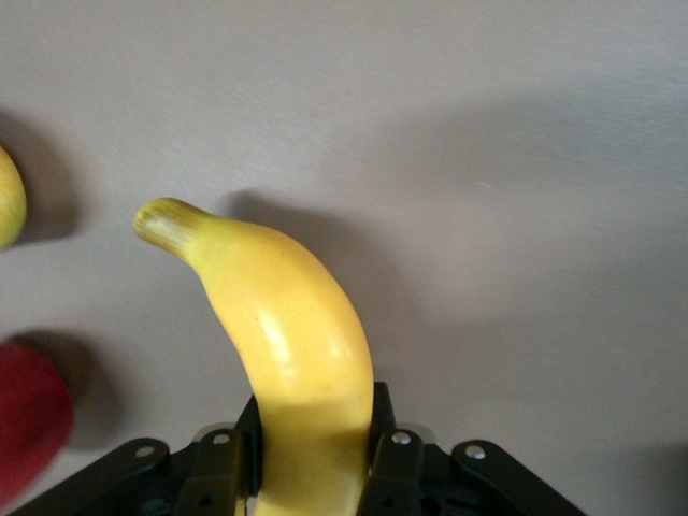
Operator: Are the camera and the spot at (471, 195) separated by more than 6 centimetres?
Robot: yep
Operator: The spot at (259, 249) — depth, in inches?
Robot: 4.8
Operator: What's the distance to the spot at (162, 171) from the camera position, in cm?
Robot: 17.2
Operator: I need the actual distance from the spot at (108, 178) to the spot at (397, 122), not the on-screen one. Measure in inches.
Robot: 4.9
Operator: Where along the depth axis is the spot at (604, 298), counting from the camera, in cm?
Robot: 15.6
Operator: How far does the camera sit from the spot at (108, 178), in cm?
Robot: 17.6
